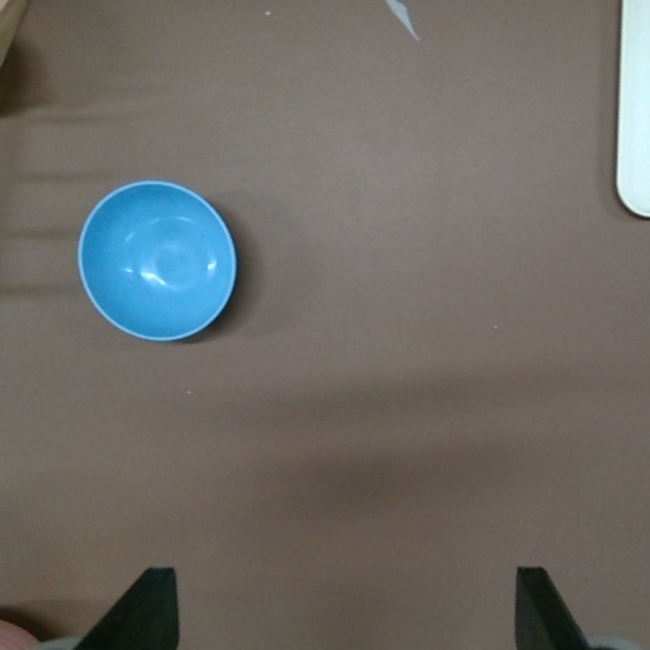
- Please estimate the fingertips' distance from the blue bowl near (158, 248).
- Distance from the claw tips to the blue bowl near (158, 248) is estimated at 44 cm.
